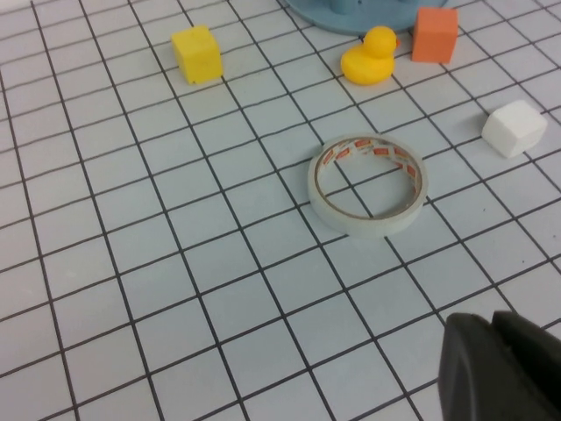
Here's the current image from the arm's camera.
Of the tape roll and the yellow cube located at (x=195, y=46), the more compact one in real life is the yellow cube.
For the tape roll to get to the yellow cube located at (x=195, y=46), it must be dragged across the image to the left.
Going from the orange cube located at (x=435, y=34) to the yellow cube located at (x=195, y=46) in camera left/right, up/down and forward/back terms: 215 millimeters to the left, 13 millimeters down and 11 millimeters back.
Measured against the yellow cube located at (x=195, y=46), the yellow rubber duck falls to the right in the image.
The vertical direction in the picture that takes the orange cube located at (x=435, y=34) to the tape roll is down.
